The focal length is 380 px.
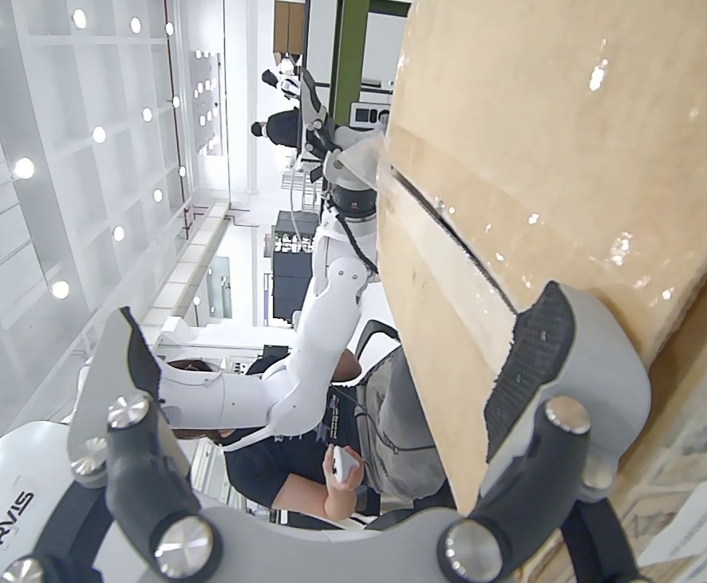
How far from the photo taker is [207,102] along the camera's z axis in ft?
21.29

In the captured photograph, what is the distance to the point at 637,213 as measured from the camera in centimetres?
7.9

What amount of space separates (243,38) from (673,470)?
7.49 meters

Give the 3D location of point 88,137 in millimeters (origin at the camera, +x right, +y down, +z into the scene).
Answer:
(-3623, -2097, 4887)

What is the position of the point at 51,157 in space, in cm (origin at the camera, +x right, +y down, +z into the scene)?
(-373.6, -165.1, 437.9)

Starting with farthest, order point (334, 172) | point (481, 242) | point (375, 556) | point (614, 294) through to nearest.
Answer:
point (334, 172)
point (481, 242)
point (614, 294)
point (375, 556)

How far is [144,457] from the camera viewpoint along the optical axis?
6.9cm

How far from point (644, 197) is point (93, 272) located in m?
6.39

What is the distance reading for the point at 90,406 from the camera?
0.272 ft

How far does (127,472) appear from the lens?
6.6cm

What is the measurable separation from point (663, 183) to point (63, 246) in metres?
6.06

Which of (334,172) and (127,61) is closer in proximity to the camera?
(334,172)

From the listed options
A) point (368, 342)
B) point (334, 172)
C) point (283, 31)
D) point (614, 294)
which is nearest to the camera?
point (614, 294)

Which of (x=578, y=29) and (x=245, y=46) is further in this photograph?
(x=245, y=46)

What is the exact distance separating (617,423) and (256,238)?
678.5cm

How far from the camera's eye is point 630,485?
8.6cm

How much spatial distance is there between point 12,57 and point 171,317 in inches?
150.31

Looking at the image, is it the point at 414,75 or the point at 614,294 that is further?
the point at 414,75

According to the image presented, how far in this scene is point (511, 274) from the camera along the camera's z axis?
0.434 feet

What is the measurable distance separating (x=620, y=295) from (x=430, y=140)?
16.0cm

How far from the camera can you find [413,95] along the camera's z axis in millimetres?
254

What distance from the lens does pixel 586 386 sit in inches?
2.93

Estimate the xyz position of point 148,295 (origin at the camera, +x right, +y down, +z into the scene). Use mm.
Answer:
(-3424, 63, 6091)
